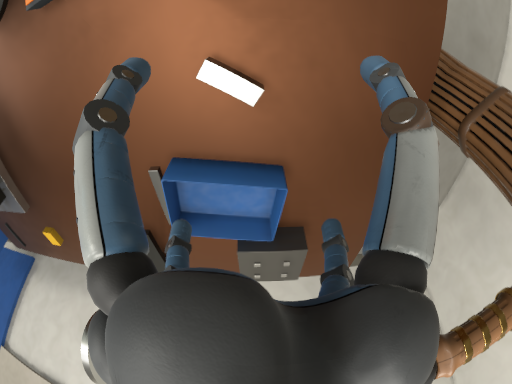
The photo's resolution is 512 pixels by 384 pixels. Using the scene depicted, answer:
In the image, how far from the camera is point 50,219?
2.756ft

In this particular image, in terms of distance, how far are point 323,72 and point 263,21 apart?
0.19 m

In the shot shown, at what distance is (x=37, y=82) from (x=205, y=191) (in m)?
0.72

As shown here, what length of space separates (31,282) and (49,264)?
53.6 centimetres

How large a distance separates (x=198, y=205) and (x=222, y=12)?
1.986ft

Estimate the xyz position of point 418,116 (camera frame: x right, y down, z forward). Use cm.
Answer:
(6.0, -2.8, 6.3)

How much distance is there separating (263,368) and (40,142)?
3.251ft

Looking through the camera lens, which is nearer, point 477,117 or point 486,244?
point 477,117

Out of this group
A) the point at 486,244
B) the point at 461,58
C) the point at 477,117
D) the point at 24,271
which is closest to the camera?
the point at 477,117

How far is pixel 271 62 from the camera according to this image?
45.7cm

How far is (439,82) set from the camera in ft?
2.19

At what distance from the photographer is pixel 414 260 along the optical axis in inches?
1.84

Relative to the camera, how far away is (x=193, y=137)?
58.9 centimetres

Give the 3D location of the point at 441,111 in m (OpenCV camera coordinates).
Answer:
(0.782, -0.339, 0.657)

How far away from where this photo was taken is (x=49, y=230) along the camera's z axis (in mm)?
870

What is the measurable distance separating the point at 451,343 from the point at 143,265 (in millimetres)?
451

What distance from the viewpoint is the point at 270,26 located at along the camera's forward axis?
15.62 inches

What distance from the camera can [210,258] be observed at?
3.336 feet

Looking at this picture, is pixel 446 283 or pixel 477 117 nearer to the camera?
pixel 477 117

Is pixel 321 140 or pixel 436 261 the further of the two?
pixel 436 261

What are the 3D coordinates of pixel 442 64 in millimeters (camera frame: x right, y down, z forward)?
(890, -608, 660)

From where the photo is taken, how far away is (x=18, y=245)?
1.11 metres

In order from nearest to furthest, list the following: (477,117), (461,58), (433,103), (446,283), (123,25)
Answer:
(123,25)
(477,117)
(433,103)
(461,58)
(446,283)
